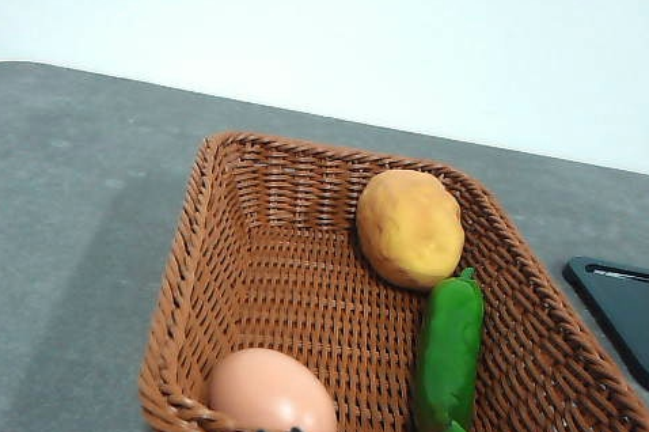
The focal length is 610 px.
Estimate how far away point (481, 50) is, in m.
0.665
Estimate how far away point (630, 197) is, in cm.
66.3
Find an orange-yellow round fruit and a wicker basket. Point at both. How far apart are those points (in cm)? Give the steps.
Orange-yellow round fruit: pixel (412, 226), depth: about 36.7 cm
Wicker basket: pixel (243, 232), depth: about 41.2 cm
Gap in the image plane: about 10.3 cm
Depth gap = 41.2 - 36.7 = 4.5 cm
Distance = sqrt(gap in the image plane^2 + depth gap^2) = sqrt(10.3^2 + 4.5^2) = 11.2 cm
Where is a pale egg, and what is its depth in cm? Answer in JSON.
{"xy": [272, 393], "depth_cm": 23.8}
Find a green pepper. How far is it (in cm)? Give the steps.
Pixel: (448, 357)
Edges: (417, 355), (478, 361)
Span in pixels = sqrt((478 - 417)^2 + (361 - 355)^2) = 61 px
Actual span: about 2.9 cm
Distance = focal length * actual span / span in pixels = 610 * 2.9 / 61 = 29.0 cm
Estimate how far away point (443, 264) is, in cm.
36.5
